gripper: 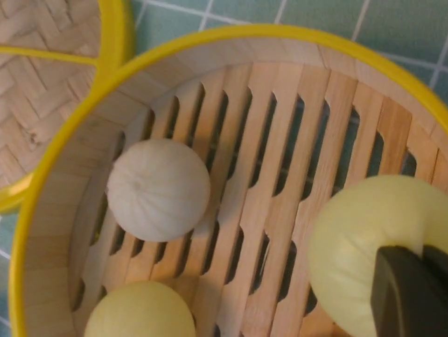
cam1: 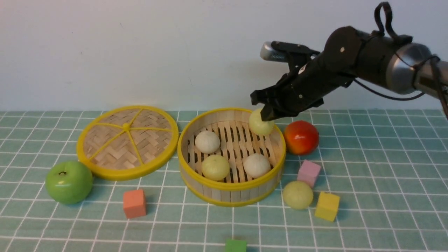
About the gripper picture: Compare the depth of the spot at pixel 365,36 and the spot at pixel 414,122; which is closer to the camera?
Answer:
the spot at pixel 414,122
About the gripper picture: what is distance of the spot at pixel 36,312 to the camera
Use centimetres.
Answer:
23.9 cm
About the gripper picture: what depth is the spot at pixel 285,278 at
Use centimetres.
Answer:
22.2 cm
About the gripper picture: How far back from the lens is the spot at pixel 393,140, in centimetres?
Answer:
20.7 cm
